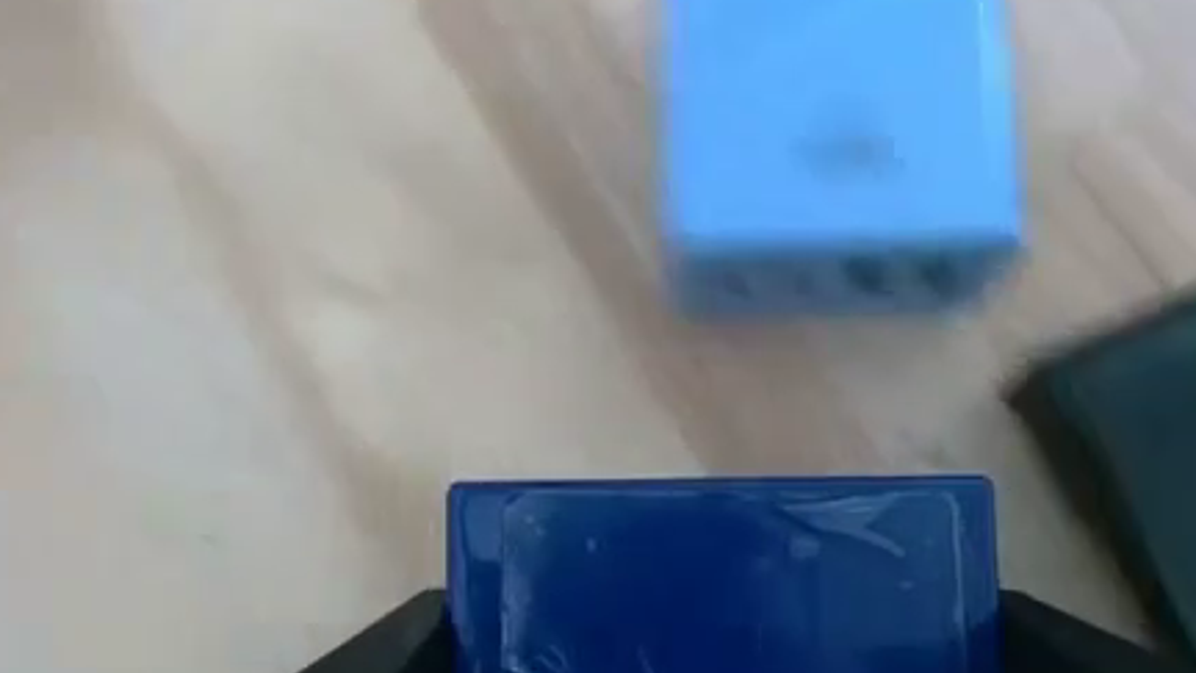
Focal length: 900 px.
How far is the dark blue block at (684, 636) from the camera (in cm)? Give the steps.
True span ~ 5.9 cm
Opposite edges: (458, 639), (995, 632)
Span in pixels = sqrt((995 - 458)**2 + (639 - 632)**2) = 537 px
Distance = focal length * true span / span in pixels = 900 * 5.9 / 537 = 9.9 cm
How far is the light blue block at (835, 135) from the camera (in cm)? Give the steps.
True span ~ 4.5 cm
Opposite edges: (665, 135), (1014, 135)
Span in pixels = 1014 - 665 = 349 px
Distance = focal length * true span / span in pixels = 900 * 4.5 / 349 = 11.6 cm
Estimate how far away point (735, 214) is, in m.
0.12
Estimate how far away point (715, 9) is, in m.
0.12
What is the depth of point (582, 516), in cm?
9.9
